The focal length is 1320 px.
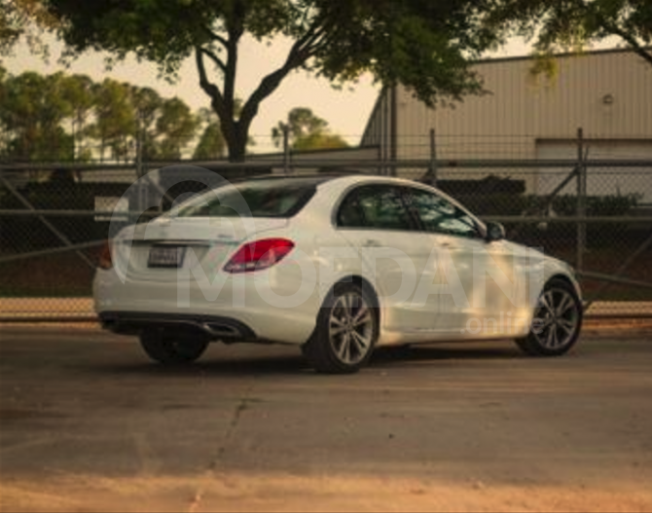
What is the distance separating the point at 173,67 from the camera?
27.1 m

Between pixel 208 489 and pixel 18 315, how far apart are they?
1005 cm

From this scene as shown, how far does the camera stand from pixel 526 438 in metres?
7.30

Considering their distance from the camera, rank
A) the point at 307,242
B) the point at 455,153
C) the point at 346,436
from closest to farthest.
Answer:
the point at 346,436 → the point at 307,242 → the point at 455,153

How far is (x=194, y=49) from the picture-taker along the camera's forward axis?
27.0 metres

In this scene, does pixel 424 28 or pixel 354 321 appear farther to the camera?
pixel 424 28

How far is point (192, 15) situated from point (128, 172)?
5521 mm

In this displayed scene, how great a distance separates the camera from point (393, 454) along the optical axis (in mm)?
6797

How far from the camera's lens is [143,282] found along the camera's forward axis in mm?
9828

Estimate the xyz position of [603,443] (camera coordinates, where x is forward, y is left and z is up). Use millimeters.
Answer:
(7211, -1523, -1024)

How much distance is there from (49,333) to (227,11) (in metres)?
12.1

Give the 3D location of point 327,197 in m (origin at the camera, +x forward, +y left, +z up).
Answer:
(10.16, -0.01, 0.46)

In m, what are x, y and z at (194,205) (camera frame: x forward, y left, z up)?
(10.52, 1.05, 0.40)

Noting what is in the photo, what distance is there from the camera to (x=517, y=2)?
2645 cm

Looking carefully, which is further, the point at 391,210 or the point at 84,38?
the point at 84,38

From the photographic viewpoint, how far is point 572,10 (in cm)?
2606

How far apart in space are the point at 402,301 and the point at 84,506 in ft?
17.1

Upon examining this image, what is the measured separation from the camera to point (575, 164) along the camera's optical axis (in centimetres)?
1549

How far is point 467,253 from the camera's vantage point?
11.1 m

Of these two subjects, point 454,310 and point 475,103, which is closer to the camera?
point 454,310

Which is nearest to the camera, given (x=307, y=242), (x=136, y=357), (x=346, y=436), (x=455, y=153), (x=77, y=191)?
(x=346, y=436)

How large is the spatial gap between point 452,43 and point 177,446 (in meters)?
20.4

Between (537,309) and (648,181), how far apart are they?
24161mm
